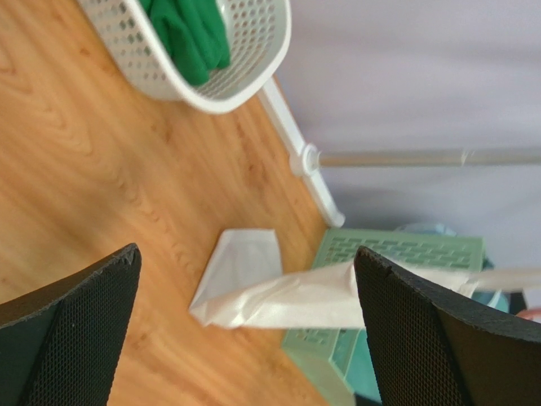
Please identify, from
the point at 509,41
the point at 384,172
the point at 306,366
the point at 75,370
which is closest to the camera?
the point at 75,370

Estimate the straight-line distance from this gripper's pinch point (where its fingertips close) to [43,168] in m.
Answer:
0.230

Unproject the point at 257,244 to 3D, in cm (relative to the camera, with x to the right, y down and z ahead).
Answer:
(-2.0, 6.0, 53.0)

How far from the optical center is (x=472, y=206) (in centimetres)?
66.5

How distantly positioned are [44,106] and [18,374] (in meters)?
0.284

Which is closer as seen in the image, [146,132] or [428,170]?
[146,132]

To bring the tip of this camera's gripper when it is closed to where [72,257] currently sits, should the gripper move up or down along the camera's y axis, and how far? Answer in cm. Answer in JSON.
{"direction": "down", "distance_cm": 2.8}

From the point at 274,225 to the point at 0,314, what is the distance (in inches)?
20.31

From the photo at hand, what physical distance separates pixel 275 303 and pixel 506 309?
0.495 m

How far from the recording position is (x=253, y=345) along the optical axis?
0.544 m

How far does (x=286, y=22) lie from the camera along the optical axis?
17.38 inches

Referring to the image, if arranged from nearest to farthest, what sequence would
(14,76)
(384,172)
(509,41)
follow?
(14,76), (509,41), (384,172)

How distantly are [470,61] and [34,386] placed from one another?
1.792 ft

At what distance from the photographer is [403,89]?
53.6 centimetres

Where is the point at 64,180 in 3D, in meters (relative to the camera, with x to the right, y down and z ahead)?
(-0.177, -0.019, 0.303)

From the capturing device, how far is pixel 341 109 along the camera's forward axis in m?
0.600

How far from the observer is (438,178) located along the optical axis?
0.643 metres

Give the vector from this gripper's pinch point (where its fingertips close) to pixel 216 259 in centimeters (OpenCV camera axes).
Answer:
(-5.8, 5.1, 30.7)

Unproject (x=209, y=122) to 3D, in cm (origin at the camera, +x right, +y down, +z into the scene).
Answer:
(-7.8, -10.1, 45.7)

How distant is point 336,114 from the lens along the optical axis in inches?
23.95

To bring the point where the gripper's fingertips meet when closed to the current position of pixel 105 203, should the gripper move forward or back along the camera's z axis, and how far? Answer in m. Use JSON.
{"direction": "forward", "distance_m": 0.188}

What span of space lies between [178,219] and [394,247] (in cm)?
40.6

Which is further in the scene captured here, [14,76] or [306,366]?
[306,366]

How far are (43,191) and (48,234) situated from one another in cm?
3.6

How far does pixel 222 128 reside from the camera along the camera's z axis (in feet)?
1.569

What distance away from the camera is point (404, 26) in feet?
1.537

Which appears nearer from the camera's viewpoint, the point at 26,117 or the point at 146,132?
the point at 26,117
